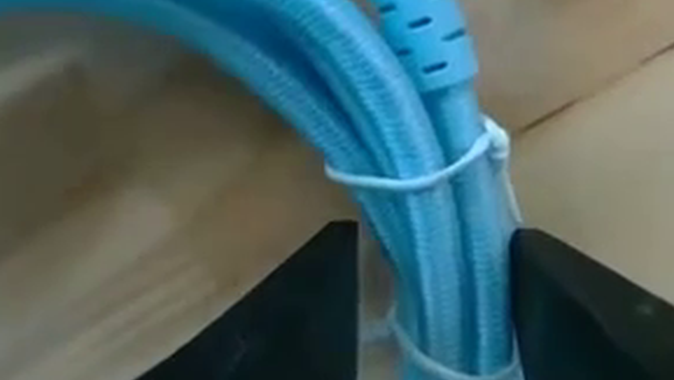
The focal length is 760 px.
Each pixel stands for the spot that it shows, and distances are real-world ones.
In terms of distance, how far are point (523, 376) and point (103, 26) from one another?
7.7 cm

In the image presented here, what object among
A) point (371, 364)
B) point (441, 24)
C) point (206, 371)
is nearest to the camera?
point (206, 371)

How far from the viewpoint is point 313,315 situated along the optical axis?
7.9cm

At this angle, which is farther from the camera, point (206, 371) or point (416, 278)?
point (416, 278)

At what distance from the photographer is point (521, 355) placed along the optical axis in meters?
0.10

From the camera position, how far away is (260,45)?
0.316 feet

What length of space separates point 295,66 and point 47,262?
5.0cm

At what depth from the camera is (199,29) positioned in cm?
9.6

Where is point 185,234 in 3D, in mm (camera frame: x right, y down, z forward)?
(-23, 6, 115)

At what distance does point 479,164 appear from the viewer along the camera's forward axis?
0.323 feet

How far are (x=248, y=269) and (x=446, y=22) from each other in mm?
49

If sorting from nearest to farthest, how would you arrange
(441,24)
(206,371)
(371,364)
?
1. (206,371)
2. (441,24)
3. (371,364)

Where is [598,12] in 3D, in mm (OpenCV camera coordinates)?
(38, -26, 107)

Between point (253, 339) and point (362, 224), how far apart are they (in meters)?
0.04

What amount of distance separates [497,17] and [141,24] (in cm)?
5.0

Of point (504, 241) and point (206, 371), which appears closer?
point (206, 371)

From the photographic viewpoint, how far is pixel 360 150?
100mm

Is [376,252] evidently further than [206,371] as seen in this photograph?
Yes

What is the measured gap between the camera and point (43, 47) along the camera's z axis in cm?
10.5

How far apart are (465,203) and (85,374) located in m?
0.07

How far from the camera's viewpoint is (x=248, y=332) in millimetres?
75

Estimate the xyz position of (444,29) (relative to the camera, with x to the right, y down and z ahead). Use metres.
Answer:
(0.014, -0.020, 0.094)

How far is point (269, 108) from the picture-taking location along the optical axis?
109mm
